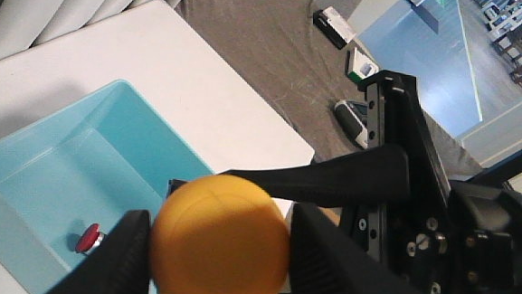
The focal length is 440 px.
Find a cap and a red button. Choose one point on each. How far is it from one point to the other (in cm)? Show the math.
Cap: pixel (219, 247), depth ≈ 10.6 cm
Red button: pixel (89, 238), depth ≈ 50.8 cm
Gap across the image ≈ 19.1 cm
Depth gap = 50.8 − 10.6 = 40.2 cm
Total distance = √(gap across the image² + depth gap²) = √(19.1² + 40.2²) = 44.5 cm
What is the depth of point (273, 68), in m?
1.126
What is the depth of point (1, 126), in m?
0.563
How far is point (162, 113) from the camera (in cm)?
76.1
